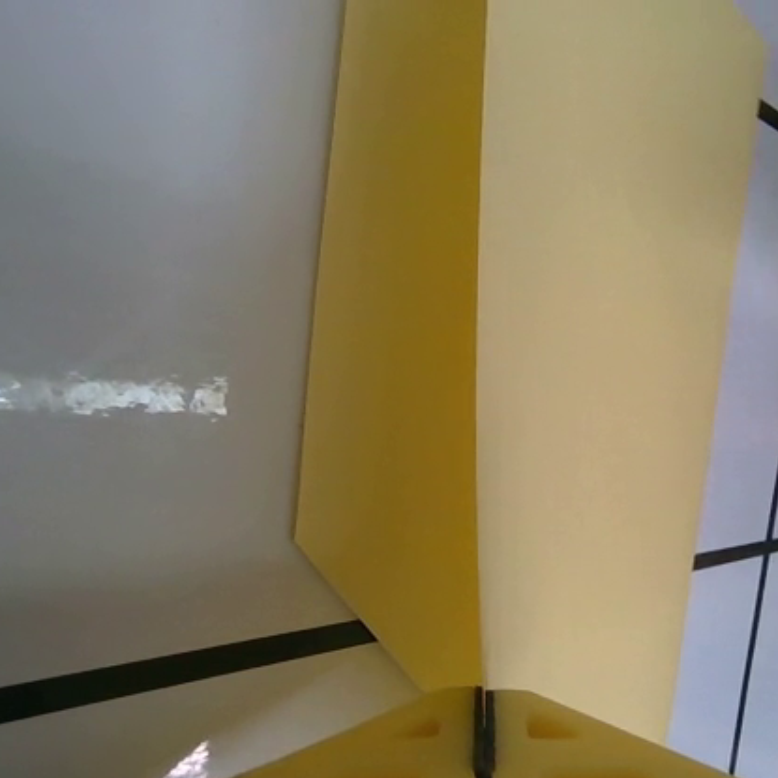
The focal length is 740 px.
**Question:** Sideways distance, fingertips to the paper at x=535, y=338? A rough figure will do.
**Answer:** right: 8 mm

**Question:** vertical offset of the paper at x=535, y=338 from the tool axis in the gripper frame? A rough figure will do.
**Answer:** up: 36 mm

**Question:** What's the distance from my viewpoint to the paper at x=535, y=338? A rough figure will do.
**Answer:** approx. 120 mm

